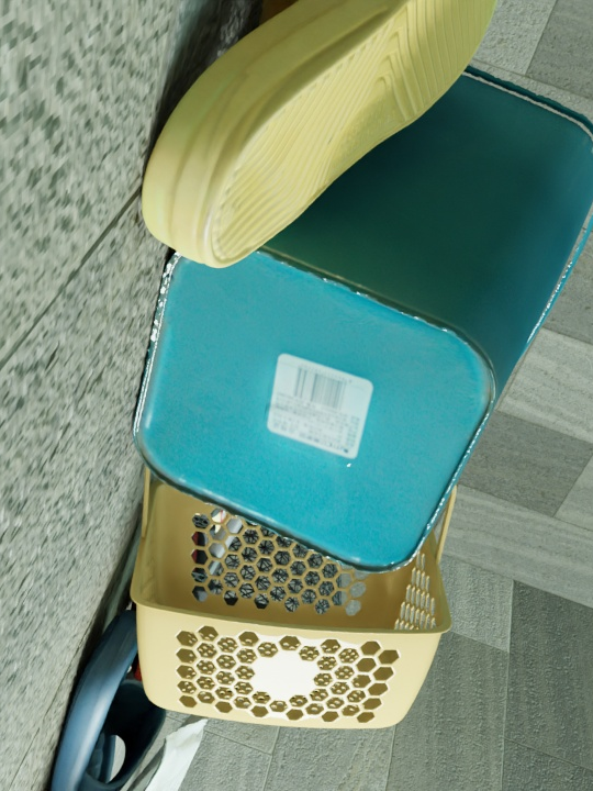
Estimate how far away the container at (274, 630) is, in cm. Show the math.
Opposite edges: (131, 599), (447, 599)
True span ≈ 19.2 cm
Span in pixels = 447 - 131 = 316 px
Focal length ≈ 1010 px
Depth = focal length · true span / span in pixels = 1010 · 19.2 / 316 = 61.4 cm
